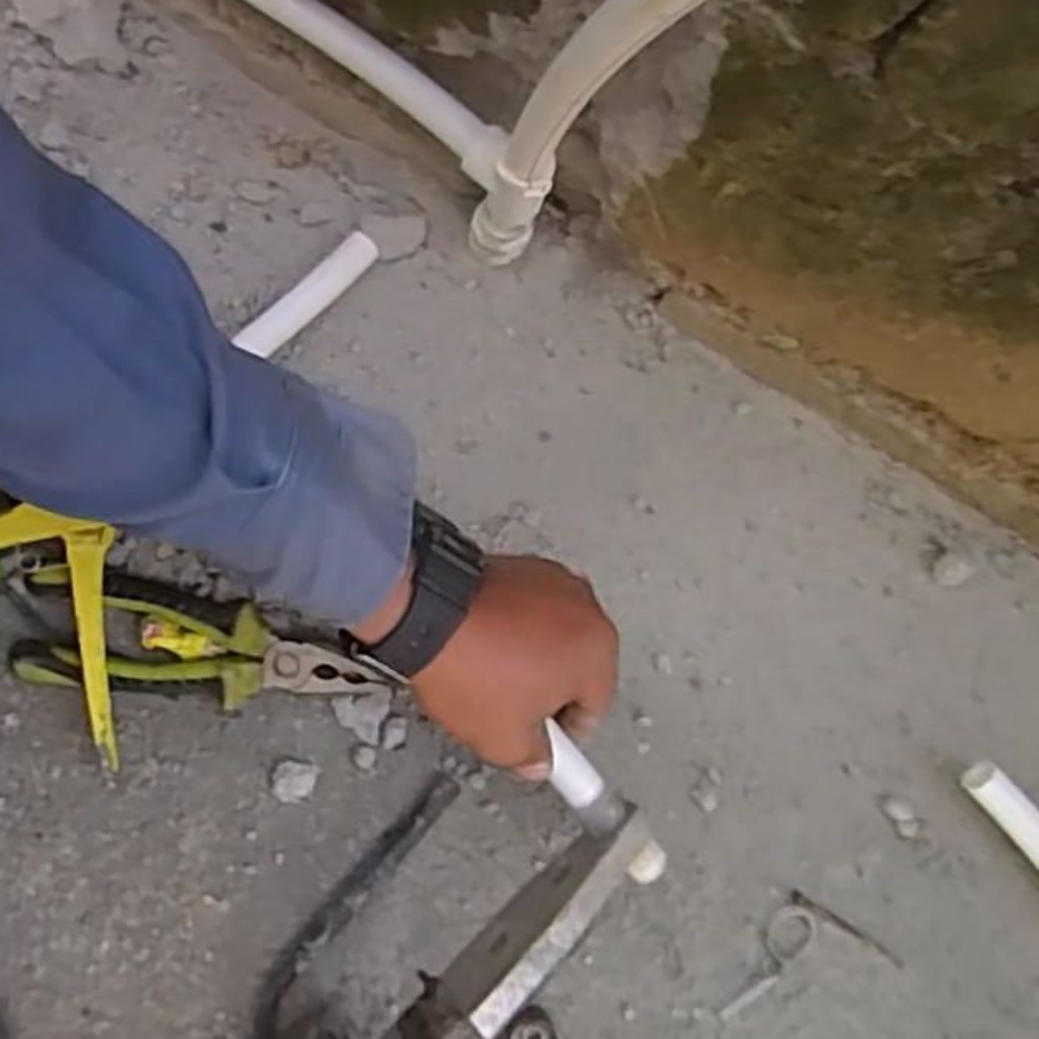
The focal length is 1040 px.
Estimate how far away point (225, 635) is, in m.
0.55
